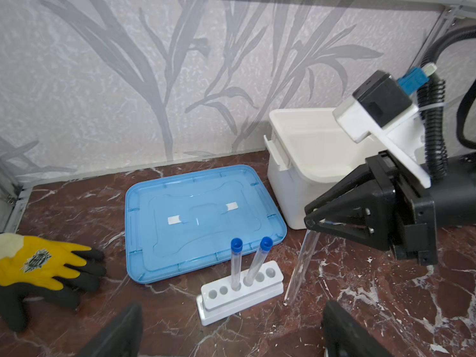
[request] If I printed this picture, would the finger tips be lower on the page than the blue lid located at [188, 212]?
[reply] yes
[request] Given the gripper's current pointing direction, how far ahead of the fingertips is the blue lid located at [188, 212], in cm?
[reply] 36.9 centimeters
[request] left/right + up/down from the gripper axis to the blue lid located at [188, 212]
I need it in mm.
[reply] 99 millimeters left, 180 millimeters down
